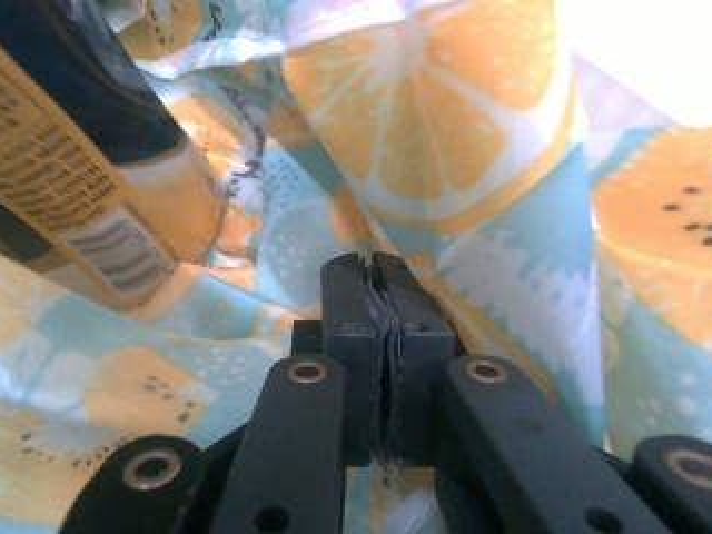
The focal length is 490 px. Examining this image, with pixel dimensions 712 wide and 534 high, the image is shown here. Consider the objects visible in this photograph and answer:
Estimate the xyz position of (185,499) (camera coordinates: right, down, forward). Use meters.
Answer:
(-0.018, 0.024, 0.049)

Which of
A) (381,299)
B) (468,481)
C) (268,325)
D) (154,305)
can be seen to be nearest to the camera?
(468,481)

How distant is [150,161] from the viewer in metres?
0.108

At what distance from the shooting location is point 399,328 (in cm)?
7.7

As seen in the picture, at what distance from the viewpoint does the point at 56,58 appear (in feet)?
0.259

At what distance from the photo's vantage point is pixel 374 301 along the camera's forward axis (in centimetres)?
8.6

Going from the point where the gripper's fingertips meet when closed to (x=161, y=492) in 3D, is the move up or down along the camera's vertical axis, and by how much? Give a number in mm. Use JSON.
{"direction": "down", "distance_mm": 17}

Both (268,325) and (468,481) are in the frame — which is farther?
(268,325)

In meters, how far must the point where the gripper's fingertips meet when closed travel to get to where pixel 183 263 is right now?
0.047

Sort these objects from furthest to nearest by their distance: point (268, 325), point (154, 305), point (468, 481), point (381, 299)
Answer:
point (154, 305)
point (268, 325)
point (381, 299)
point (468, 481)

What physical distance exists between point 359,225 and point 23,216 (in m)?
0.072

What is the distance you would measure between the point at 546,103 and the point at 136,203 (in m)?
0.088

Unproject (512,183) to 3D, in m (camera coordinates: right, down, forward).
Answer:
(0.023, -0.012, 0.073)

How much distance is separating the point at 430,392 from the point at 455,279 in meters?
0.019

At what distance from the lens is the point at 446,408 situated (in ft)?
0.226

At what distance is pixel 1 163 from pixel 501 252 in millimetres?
88

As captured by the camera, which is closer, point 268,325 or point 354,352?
point 354,352

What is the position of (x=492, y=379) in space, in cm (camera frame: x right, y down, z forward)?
(1.9, 1.6, 6.9)

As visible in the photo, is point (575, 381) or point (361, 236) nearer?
point (575, 381)

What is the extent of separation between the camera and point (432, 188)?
0.080 m

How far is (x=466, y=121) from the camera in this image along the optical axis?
0.074m

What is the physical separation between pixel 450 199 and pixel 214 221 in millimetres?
74

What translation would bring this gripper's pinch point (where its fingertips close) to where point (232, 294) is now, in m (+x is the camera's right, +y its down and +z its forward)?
(-0.031, 0.000, 0.000)

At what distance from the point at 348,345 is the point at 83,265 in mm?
70

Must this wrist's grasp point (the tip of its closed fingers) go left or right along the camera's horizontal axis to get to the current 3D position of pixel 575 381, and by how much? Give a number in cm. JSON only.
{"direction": "right", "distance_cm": 3.1}

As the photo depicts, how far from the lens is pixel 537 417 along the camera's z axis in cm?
6.1

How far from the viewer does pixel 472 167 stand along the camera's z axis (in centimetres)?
7.5
